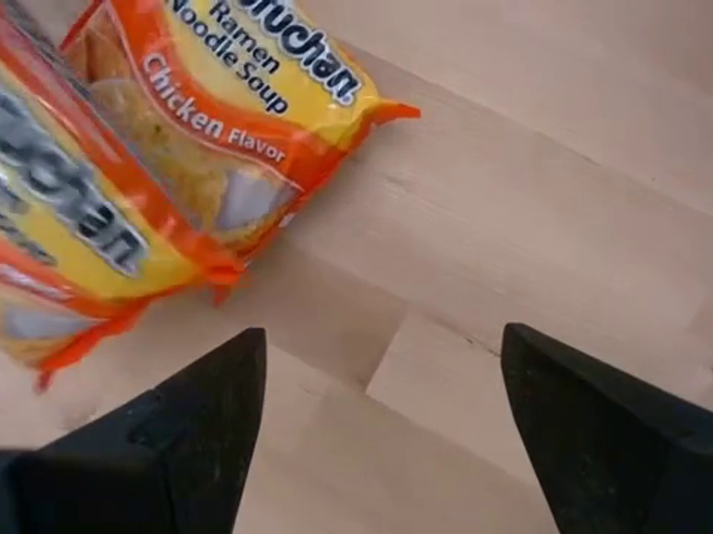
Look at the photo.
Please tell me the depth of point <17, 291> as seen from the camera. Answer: around 6.0 inches
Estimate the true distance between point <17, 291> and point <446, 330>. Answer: around 6.7 inches
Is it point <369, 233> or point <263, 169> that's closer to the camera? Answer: point <263, 169>
